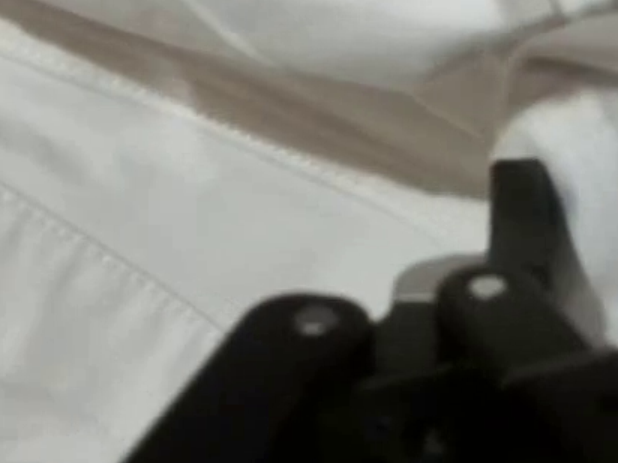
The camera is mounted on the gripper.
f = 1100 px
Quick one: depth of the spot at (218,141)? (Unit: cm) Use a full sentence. The camera is separated from the spot at (218,141) by 27.3 centimeters.
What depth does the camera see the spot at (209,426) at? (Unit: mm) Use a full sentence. From the viewpoint of this photo, the spot at (209,426) is 105 millimeters away.
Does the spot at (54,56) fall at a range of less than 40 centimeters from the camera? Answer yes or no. Yes
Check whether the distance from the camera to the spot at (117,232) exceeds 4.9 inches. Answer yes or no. Yes
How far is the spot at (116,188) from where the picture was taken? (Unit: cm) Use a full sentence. Looking through the camera, the spot at (116,188) is about 27.7 centimeters away.
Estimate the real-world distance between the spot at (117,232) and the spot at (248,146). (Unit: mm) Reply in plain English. Straight-line distance, the spot at (117,232) to the spot at (248,146): 37 millimeters.
